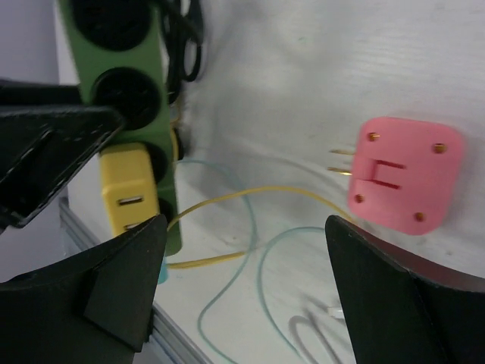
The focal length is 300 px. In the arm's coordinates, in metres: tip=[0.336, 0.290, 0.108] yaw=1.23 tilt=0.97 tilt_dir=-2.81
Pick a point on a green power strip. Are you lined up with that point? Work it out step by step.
Green power strip: at (98, 64)
Going straight down, the gripper lands at: (335, 193)
Error right in the picture ≈ -0.070 m
Error up in the picture ≈ 0.080 m
Picture right, in the arm's axes = (cos(yaw), sin(yaw)) = (cos(1.23), sin(1.23)) = (0.334, 0.942)
Picture up, in the arm's axes = (-sin(yaw), cos(yaw)) = (-0.942, 0.334)
Move = error right · picture right + error up · picture up = -0.070 · (0.334, 0.942) + 0.080 · (-0.942, 0.334) = (-0.099, -0.039) m
New position = tip + move = (0.336, 0.290) + (-0.099, -0.039) = (0.237, 0.251) m
Length of the move = √((-0.099)² + (-0.039)²) = 0.106 m
Lined up (within 0.02 m)? 0.106 ≥ 0.02, so no
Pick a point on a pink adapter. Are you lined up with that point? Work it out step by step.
Pink adapter: at (406, 164)
Going straight down, the gripper lands at: (335, 193)
Error right in the picture ≈ 0.051 m
Error up in the picture ≈ 0.027 m
Picture right, in the arm's axes = (cos(yaw), sin(yaw)) = (cos(1.23), sin(1.23)) = (0.334, 0.942)
Picture up, in the arm's axes = (-sin(yaw), cos(yaw)) = (-0.942, 0.334)
Move = error right · picture right + error up · picture up = 0.051 · (0.334, 0.942) + 0.027 · (-0.942, 0.334) = (-0.008, 0.057) m
New position = tip + move = (0.336, 0.290) + (-0.008, 0.057) = (0.328, 0.347) m
Length of the move = √((-0.008)² + 0.057²) = 0.058 m
Lined up (within 0.02 m)? 0.058 ≥ 0.02, so no
